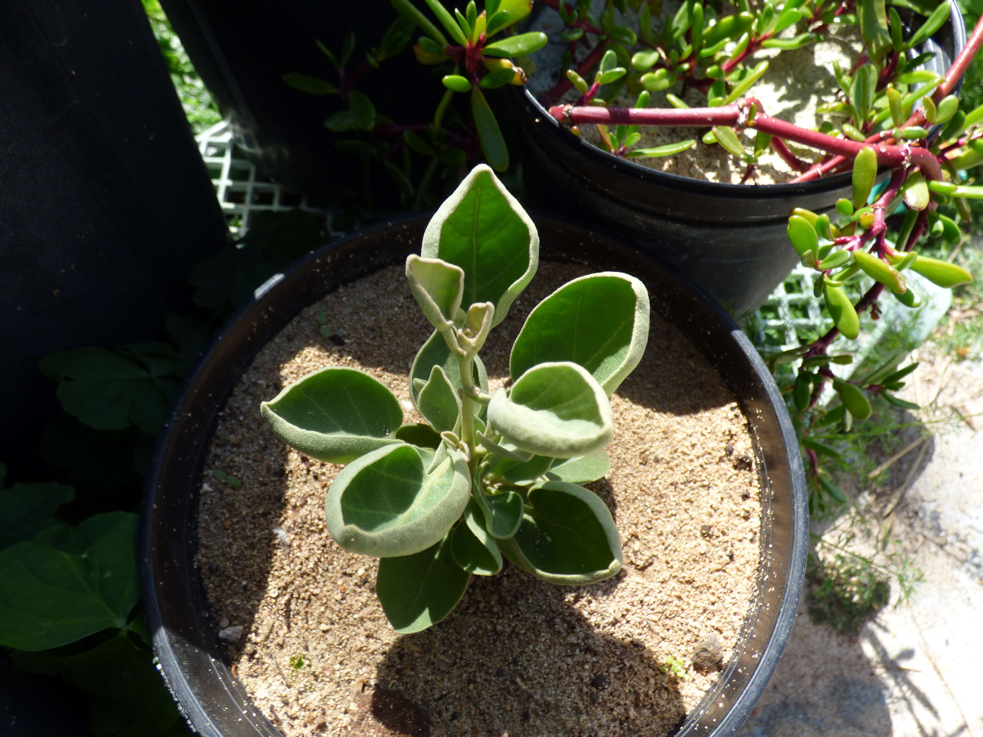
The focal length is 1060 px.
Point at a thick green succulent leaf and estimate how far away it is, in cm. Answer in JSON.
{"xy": [486, 241], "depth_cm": 38.3}
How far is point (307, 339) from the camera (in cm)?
51.2
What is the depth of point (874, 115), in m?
0.491
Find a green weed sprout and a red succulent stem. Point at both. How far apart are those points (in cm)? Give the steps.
Green weed sprout: pixel (469, 428), depth ≈ 40.5 cm
Red succulent stem: pixel (756, 124), depth ≈ 48.2 cm
Difference in the image plane ≈ 18.7 cm
Depth difference = 48.2 - 40.5 = 7.7 cm
Straight-line distance = √(difference in the image plane² + depth difference²) = √(18.7² + 7.7²) = 20.2 cm
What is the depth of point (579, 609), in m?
0.461
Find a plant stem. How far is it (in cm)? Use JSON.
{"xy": [468, 408], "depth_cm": 39.4}
